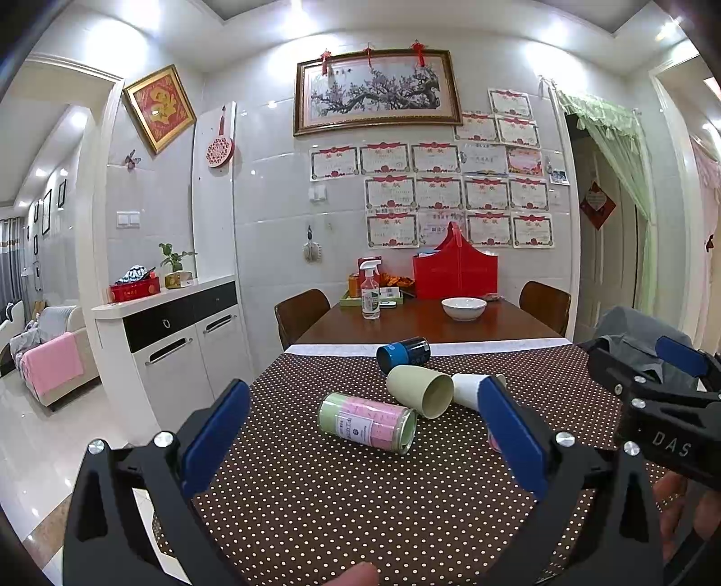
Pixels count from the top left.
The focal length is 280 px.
**Report the depth value at the pale green cup at <420, 390>. I need it in inches.**
Roughly 16.3 inches

**Report the depth value at the dark blue cup at <404, 353>. I need it in inches.**
Roughly 23.2 inches

**Report the depth value at the white cup at <467, 389>. I need it in inches.**
Roughly 16.9 inches

**Report the depth value at the point at <207, 510>. I need it in inches.**
Roughly 9.1 inches

